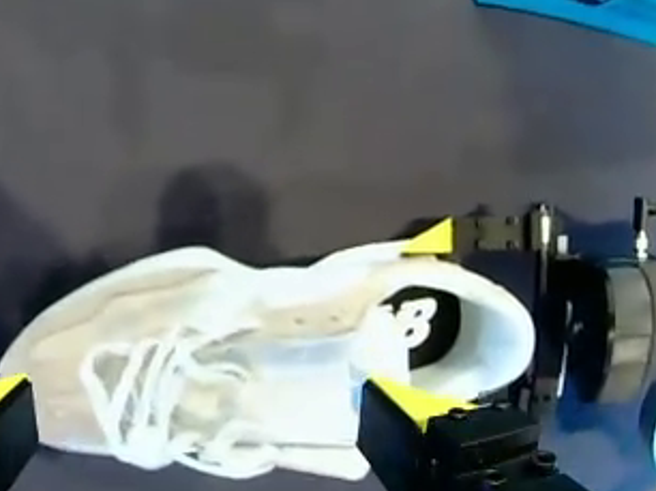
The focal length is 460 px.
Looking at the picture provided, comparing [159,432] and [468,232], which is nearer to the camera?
[159,432]

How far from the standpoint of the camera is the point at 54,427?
17.9 cm

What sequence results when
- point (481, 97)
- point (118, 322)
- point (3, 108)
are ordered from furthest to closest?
1. point (481, 97)
2. point (3, 108)
3. point (118, 322)

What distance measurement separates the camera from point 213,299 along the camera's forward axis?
0.209 m

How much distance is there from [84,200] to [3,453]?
0.196m

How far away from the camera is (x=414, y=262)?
23.3 cm

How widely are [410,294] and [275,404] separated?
0.387ft

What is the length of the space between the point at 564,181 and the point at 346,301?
0.289 metres

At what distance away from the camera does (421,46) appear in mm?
316

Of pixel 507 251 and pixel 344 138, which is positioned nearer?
pixel 344 138

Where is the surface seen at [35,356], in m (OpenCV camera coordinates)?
(-0.138, 0.058, 0.182)

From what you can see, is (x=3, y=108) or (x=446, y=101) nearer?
(x=3, y=108)

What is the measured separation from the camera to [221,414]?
0.616ft

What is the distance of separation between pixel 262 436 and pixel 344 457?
0.039 metres

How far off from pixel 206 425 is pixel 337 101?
8.45 inches

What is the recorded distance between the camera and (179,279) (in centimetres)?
22.2

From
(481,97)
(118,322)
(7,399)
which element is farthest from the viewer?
(481,97)

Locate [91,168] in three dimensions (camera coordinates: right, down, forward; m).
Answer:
(-0.140, -0.046, 0.241)

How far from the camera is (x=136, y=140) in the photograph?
0.250 metres

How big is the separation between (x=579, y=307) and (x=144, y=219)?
264 mm

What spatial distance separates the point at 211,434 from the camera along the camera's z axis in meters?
0.185

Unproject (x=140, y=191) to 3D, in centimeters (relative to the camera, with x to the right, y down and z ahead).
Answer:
(-11.1, -3.2, 25.3)

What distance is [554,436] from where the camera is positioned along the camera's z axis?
0.393 meters
